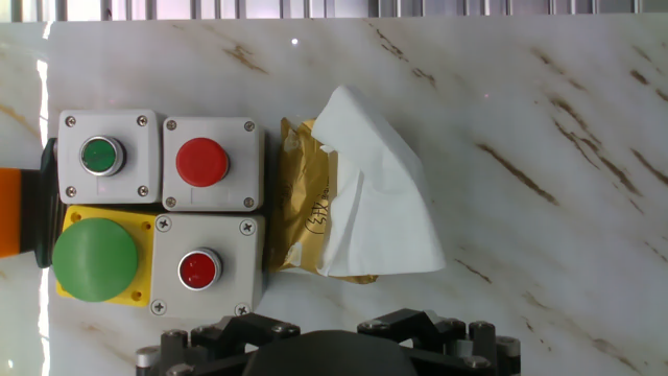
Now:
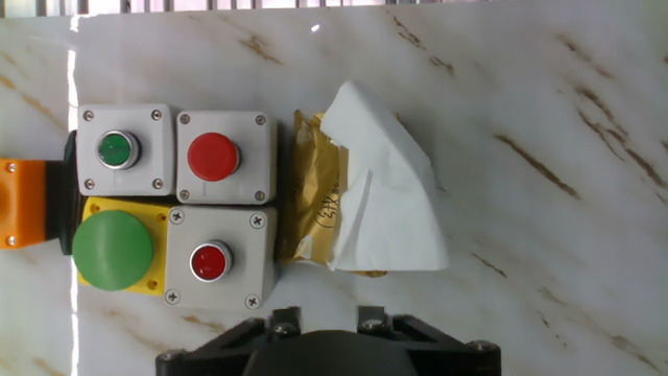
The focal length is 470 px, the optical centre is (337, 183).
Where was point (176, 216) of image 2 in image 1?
[163, 224]
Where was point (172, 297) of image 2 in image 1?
[159, 307]
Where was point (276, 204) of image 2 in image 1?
[264, 212]
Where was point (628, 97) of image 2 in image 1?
[600, 107]
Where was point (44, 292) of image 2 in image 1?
[16, 309]
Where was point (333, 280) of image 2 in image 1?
[321, 288]
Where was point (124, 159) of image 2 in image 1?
[109, 165]
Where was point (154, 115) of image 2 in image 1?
[140, 121]
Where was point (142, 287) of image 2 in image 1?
[126, 298]
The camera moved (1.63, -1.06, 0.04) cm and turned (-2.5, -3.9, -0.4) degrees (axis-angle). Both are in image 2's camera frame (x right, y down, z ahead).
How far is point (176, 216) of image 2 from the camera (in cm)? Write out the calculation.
In image 1: (163, 224)
Lens distortion: small
With the camera's turn undone = (163, 224) rotated by (2.5, 3.9, 0.4) degrees = (199, 202)
Shift in x = 199 - 176 = 23 px
Pixels from centre = 199 - 337 = -138 px
Depth = (focal length * move right - pixels from centre * move ahead) / shift = (470 * 1.63 - (-138) * 0.04) / 23 = (766.1 - (-5.52)) / 23 = 771.62 / 23 = 33.5 cm
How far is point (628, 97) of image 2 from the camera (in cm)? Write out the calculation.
In image 1: (600, 107)
Lens distortion: small
With the camera's turn undone = (600, 107) rotated by (2.5, 3.9, 0.4) degrees = (647, 84)
Shift in x = 647 - 628 = 19 px
Pixels from centre = 647 - 337 = 310 px
Depth = (focal length * move right - pixels from centre * move ahead) / shift = (470 * 1.63 - 310 * 0.04) / 19 = (766.1 - 12.4) / 19 = 753.7 / 19 = 39.7 cm
